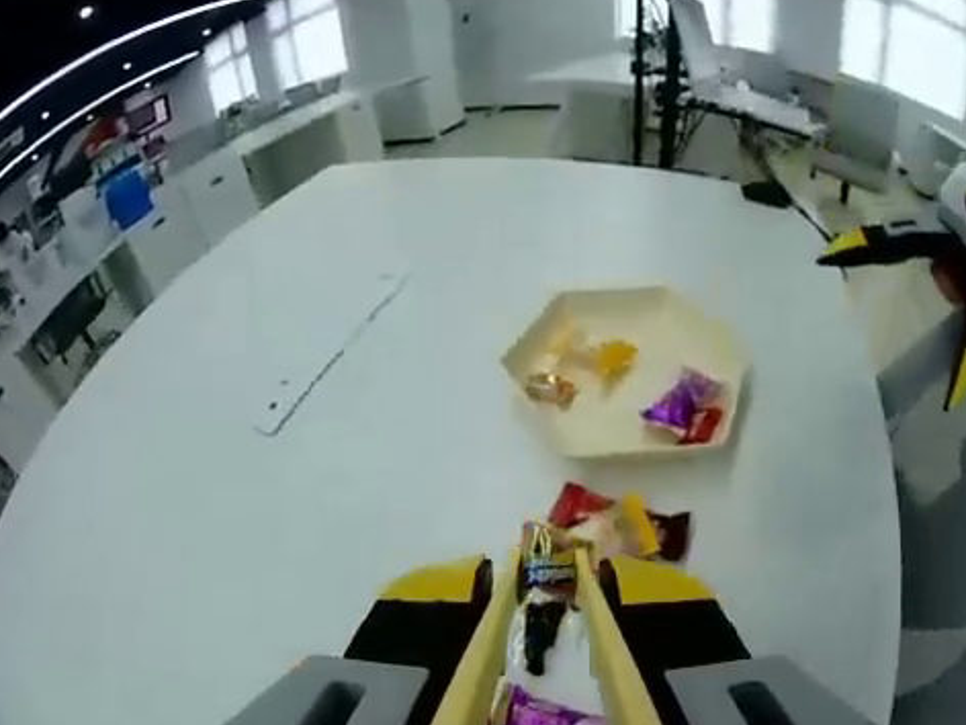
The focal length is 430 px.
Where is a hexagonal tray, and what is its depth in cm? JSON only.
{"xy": [674, 334], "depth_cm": 42.2}
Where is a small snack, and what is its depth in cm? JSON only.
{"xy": [545, 386], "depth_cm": 36.9}
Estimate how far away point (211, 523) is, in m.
0.30
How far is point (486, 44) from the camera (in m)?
3.69
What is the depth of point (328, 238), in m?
0.66
